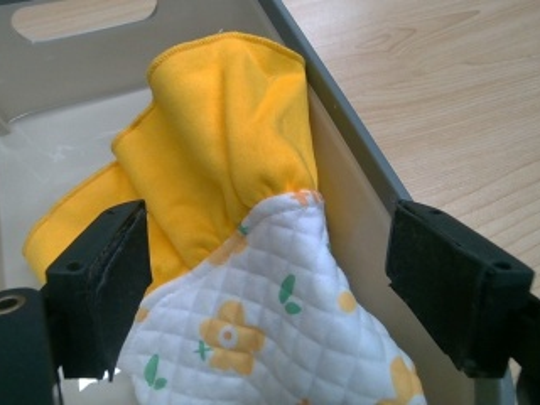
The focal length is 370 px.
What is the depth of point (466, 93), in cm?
28.4
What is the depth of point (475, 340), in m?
0.07
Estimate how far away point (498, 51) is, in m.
0.31
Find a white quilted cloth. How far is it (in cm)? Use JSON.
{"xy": [253, 333], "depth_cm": 14.9}
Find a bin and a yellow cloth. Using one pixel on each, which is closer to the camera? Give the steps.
Bin: pixel (4, 108), depth ≈ 24.1 cm
Yellow cloth: pixel (215, 147), depth ≈ 14.4 cm
Depths: 14.4 < 24.1
Closer to the camera: yellow cloth
